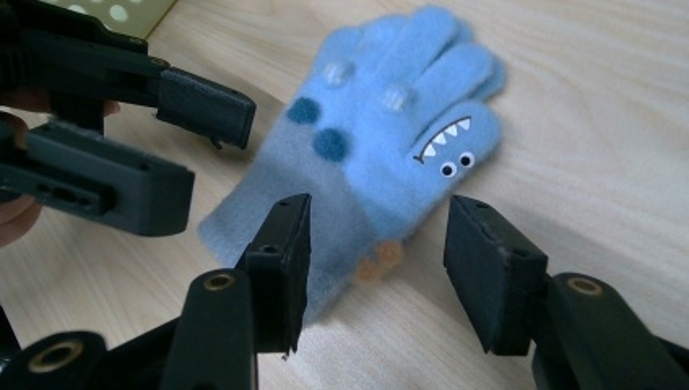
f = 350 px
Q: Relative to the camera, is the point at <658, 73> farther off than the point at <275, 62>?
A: no
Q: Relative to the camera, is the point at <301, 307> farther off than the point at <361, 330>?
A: no
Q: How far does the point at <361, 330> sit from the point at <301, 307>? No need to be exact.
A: about 55 mm
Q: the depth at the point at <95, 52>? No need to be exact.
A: about 134 mm
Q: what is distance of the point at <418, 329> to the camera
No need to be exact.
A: about 127 mm
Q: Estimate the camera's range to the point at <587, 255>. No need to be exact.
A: about 114 mm
